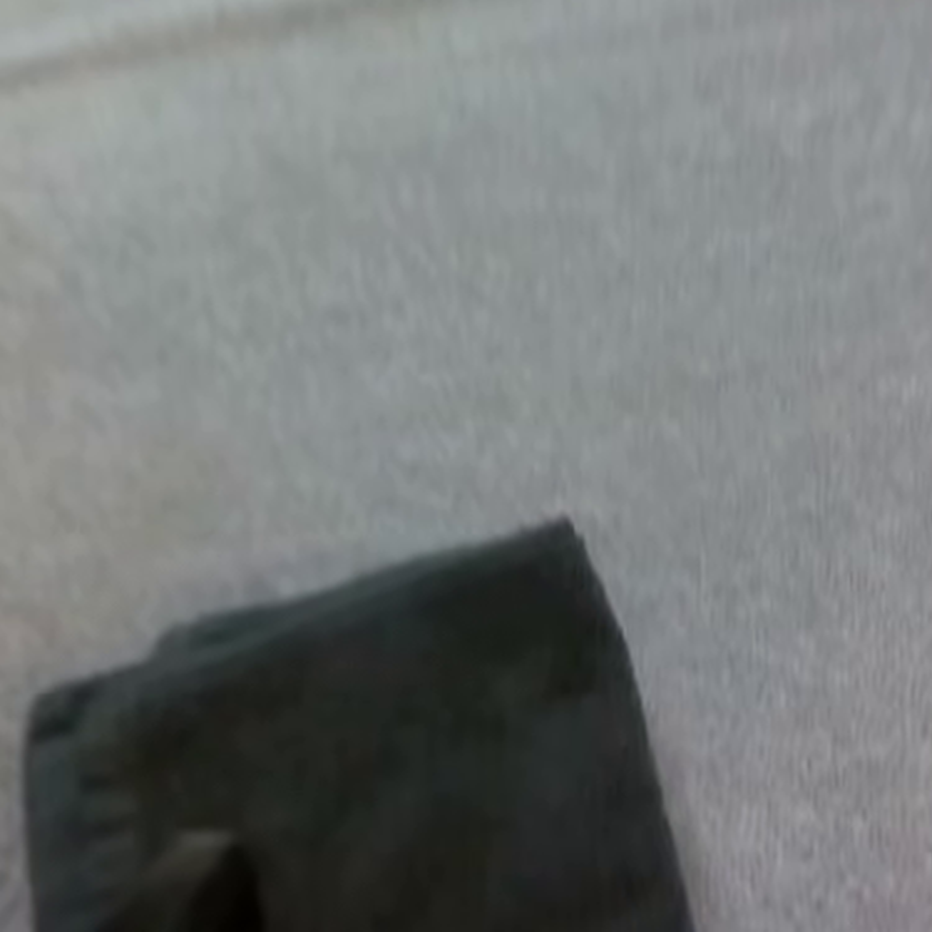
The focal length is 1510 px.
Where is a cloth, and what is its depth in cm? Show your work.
Location: (418, 739)
Edges: (31, 726), (642, 726)
Size in pixels = 642 - 31 = 611 px
True size ~ 14.4 cm
Distance from the camera = focal length * true size / size in pixels = 1510 * 14.4 / 611 = 35.6 cm
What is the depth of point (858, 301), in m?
0.422
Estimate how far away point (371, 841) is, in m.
0.339
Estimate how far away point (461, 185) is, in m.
0.439
